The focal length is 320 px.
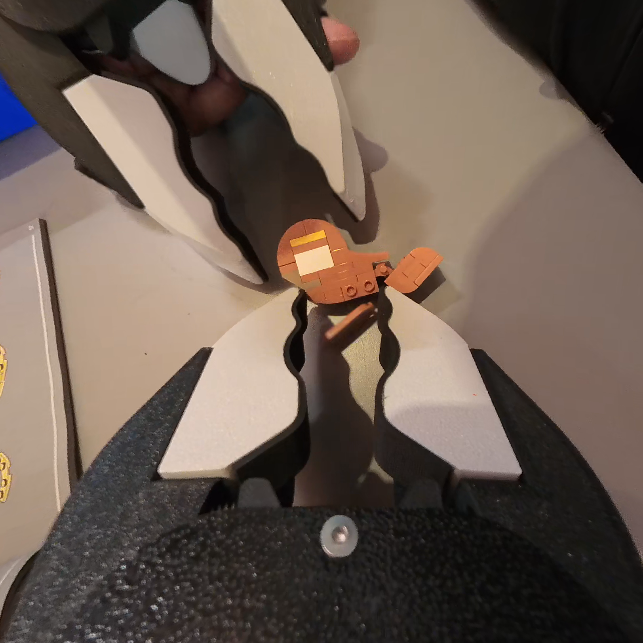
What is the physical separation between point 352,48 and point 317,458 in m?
0.18

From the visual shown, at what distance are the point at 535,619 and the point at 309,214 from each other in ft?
0.55

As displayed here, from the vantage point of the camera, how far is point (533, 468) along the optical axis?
0.06 metres

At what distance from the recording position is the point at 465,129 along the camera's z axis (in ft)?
0.54

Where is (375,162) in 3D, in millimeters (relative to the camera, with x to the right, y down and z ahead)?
(30, -87, 172)

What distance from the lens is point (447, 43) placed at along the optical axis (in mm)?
180

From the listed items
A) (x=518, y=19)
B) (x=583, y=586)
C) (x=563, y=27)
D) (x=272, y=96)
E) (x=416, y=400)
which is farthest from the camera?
(x=518, y=19)

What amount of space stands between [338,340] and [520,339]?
0.08 m

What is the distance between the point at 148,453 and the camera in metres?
0.07

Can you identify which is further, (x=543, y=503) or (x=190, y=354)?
(x=190, y=354)

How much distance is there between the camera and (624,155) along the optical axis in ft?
0.48

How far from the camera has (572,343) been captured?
13.2 cm

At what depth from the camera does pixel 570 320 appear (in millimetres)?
134

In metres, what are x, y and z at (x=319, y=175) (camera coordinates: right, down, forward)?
(0.000, -0.081, 0.177)

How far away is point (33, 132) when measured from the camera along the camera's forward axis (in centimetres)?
22.8

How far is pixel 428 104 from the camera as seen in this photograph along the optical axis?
0.17 meters

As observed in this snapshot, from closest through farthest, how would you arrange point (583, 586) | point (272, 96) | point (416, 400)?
point (583, 586)
point (416, 400)
point (272, 96)

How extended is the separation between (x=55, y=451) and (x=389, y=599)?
185mm

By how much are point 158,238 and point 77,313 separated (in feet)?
0.20

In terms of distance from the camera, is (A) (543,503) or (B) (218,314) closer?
(A) (543,503)

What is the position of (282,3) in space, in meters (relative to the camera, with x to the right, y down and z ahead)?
(-0.012, -0.102, 0.103)

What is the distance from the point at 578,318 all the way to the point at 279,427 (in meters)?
0.14

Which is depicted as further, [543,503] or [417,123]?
[417,123]
